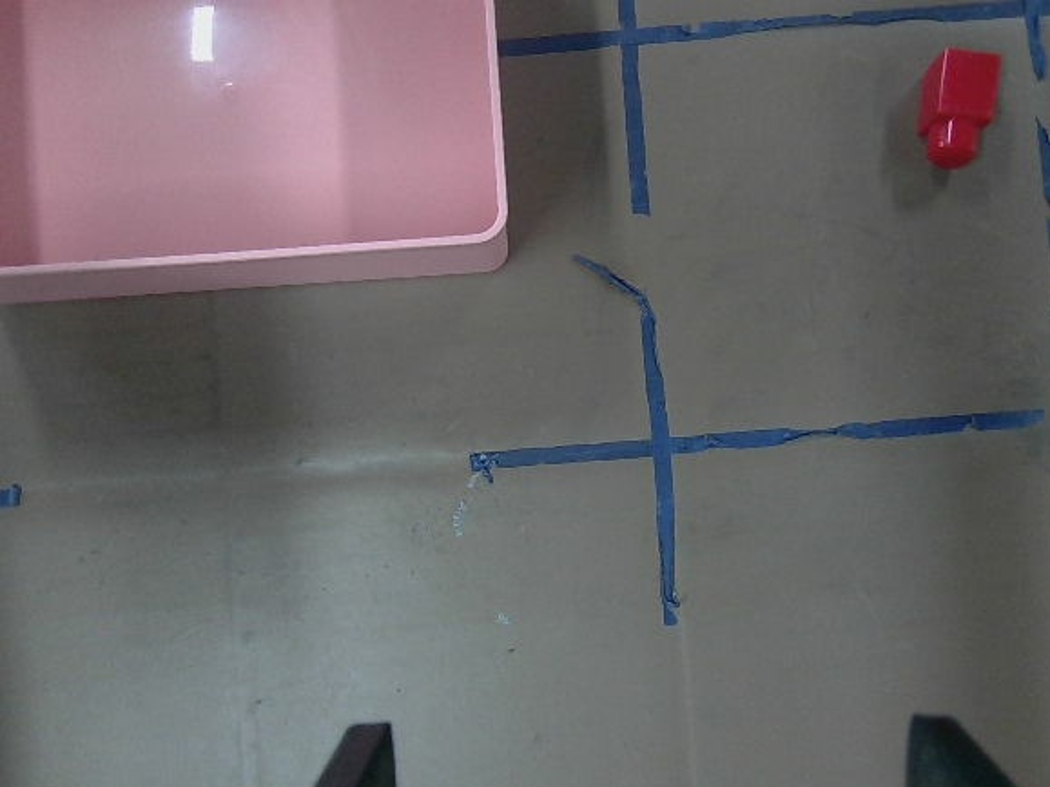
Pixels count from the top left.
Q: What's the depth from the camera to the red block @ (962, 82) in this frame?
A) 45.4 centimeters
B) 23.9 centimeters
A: A
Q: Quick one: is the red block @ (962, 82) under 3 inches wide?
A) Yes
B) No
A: A
